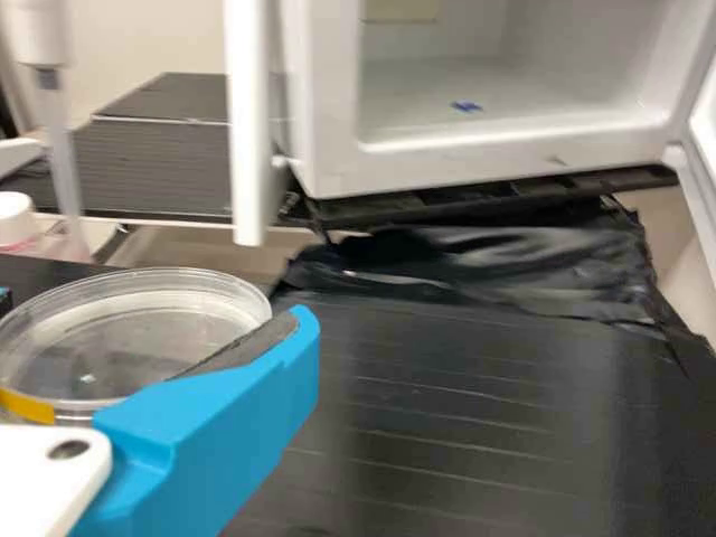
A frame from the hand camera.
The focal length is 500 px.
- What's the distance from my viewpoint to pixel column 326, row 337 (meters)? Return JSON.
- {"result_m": 0.359}
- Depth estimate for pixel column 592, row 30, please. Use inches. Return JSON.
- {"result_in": 17.0}
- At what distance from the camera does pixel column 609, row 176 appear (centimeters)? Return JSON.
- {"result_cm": 42.4}
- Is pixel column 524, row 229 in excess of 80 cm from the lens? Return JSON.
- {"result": false}
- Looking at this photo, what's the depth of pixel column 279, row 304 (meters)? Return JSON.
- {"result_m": 0.384}
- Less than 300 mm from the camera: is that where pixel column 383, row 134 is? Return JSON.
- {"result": false}
